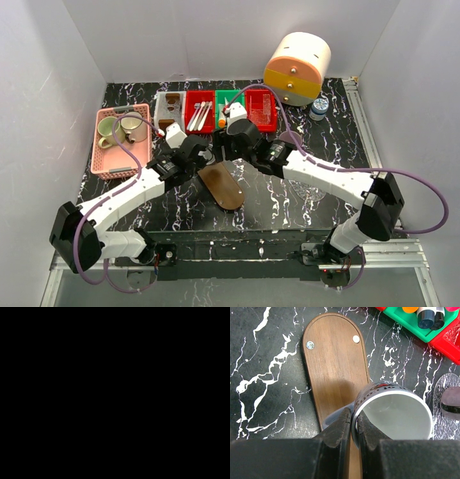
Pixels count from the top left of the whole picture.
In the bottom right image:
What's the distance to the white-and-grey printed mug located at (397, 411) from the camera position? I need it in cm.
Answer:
17.2 cm
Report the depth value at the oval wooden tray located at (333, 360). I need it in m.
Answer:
0.247 m
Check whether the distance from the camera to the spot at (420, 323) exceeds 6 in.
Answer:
yes
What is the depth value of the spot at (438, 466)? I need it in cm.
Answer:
2.9 cm
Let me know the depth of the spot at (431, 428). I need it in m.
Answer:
0.124 m
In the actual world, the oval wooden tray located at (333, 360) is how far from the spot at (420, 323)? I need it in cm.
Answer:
16.5 cm
